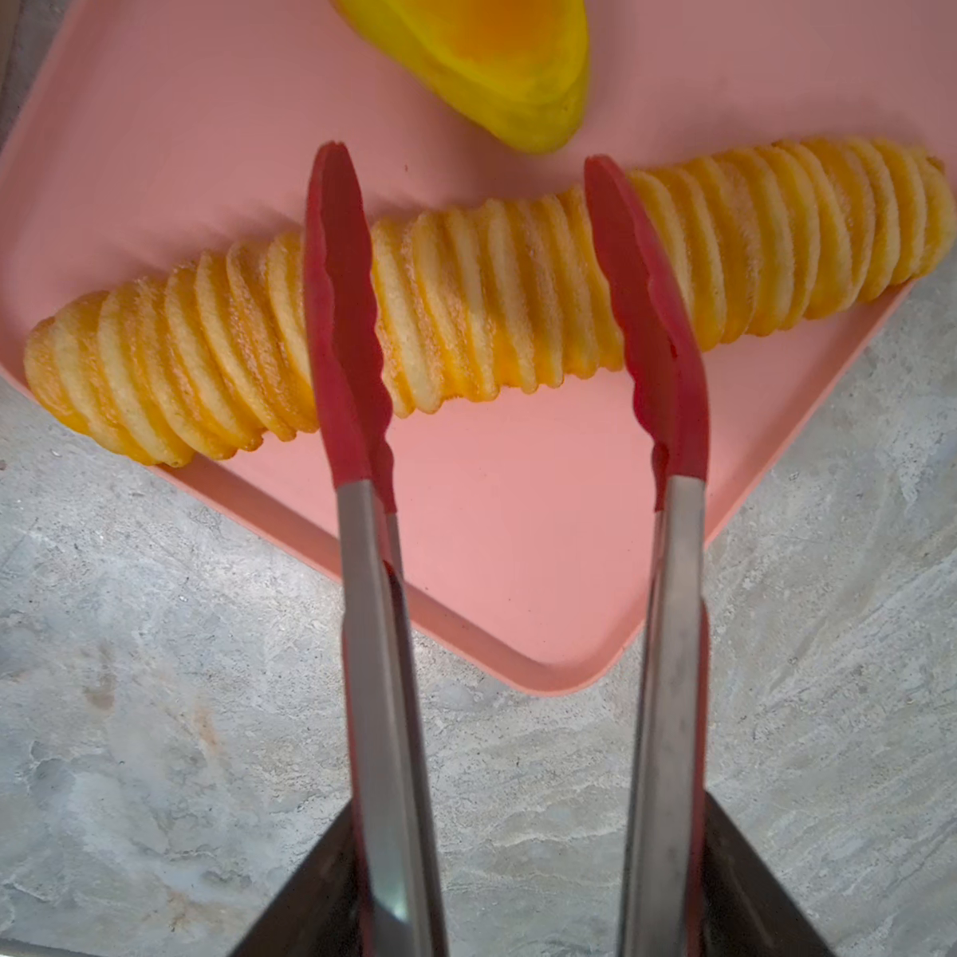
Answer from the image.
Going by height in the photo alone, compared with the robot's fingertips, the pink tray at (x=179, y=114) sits higher.
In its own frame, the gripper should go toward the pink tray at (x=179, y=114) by 11 cm left and 12 cm up.
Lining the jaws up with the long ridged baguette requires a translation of 11 cm left and 5 cm up.
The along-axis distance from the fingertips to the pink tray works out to 14 cm.
